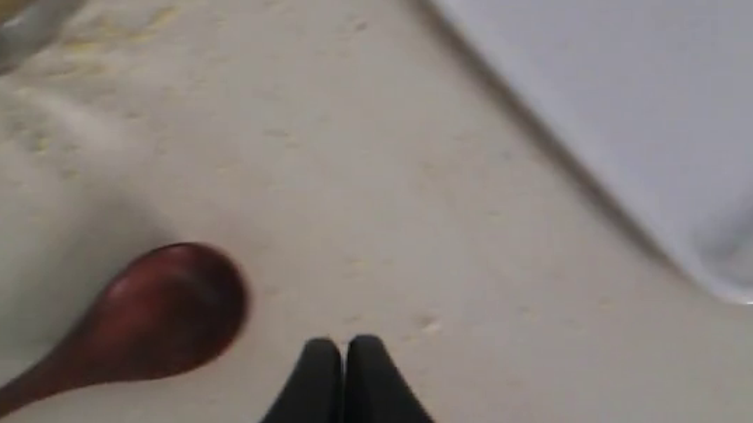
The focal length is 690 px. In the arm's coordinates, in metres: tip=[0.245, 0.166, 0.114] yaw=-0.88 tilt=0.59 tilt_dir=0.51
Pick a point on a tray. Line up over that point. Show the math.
Tray: at (631, 79)
Going straight down, the gripper lands at: (294, 371)
Offset right in the picture ~ 0.138 m
Offset up in the picture ~ 0.123 m
Picture right, in the arm's axes = (cos(yaw), sin(yaw)) = (cos(-0.88), sin(-0.88)) = (0.637, -0.771)
Picture up, in the arm's axes = (-sin(yaw), cos(yaw)) = (0.771, 0.637)
Move = offset right * picture right + offset up * picture up = 0.138 * (0.637, -0.771) + 0.123 * (0.771, 0.637) = (0.183, -0.028) m
New position = tip + move = (0.245, 0.166) + (0.183, -0.028) = (0.428, 0.138) m
Length of the move = sqrt(0.183**2 + (-0.028)**2) = 0.185 m
Lined up before moving (within 0.02 m)? 0.185 >= 0.02, so no
